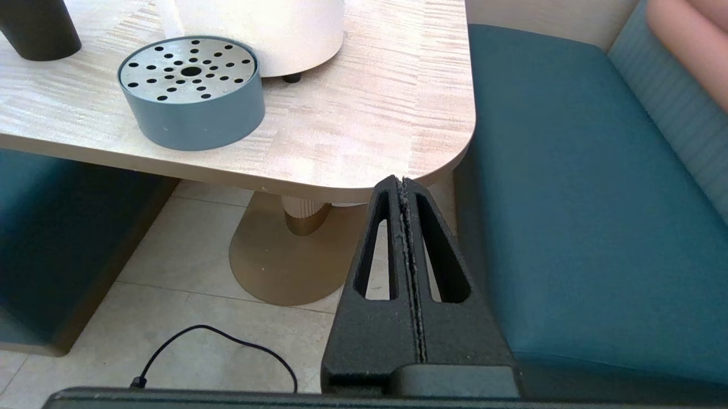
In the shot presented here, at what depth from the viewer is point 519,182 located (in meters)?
0.784

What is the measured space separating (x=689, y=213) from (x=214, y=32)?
0.946 meters

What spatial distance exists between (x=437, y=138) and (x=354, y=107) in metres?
0.097

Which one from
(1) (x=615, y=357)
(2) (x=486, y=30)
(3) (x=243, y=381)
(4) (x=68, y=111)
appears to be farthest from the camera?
(2) (x=486, y=30)

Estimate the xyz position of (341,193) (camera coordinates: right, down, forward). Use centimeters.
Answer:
(-2.0, -1.0, 31.8)

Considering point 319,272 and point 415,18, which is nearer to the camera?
point 415,18

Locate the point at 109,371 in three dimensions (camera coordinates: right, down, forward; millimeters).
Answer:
(-620, 404, 879)

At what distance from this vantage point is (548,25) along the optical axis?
1302mm

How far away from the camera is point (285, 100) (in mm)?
394

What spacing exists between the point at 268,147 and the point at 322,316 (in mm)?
759

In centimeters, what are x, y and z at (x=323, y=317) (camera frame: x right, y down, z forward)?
(-11.3, 30.9, 100.9)

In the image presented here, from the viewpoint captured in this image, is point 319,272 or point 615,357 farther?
point 319,272

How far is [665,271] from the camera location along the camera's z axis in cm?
66.2

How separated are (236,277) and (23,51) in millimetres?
763

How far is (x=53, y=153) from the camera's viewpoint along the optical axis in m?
0.333

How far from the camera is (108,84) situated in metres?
0.392

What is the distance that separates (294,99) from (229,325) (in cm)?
77.5

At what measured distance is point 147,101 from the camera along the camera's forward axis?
0.292 metres

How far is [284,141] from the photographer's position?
35.1cm

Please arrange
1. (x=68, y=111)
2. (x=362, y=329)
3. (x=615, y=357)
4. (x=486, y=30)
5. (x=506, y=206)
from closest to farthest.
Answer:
1. (x=362, y=329)
2. (x=68, y=111)
3. (x=615, y=357)
4. (x=506, y=206)
5. (x=486, y=30)

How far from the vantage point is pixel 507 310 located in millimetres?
603

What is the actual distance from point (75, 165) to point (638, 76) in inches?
61.35
